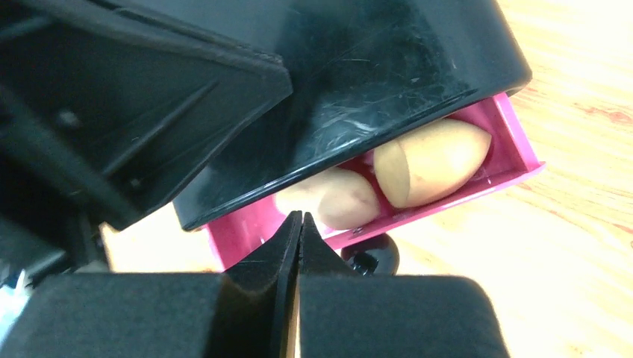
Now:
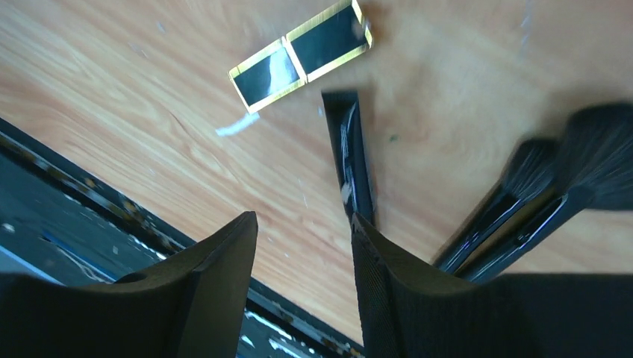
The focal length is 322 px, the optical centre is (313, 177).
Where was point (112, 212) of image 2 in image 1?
out of view
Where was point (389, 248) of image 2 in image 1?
on the gripper
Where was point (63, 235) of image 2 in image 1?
out of view
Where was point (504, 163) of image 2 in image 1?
out of view
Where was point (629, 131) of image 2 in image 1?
out of view
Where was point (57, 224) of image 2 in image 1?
out of view
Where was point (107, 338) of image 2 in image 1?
on the gripper
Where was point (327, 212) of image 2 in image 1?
out of view
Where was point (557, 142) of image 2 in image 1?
out of view
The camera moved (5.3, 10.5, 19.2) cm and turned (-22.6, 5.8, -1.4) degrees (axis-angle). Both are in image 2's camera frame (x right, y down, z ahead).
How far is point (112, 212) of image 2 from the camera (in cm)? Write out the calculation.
Match in image 1: out of view, so can't triangulate
Estimated depth ≈ 27.6 cm
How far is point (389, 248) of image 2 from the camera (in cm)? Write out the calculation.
Match in image 1: it moves with the camera, so can't triangulate
Estimated depth ≈ 9.8 cm
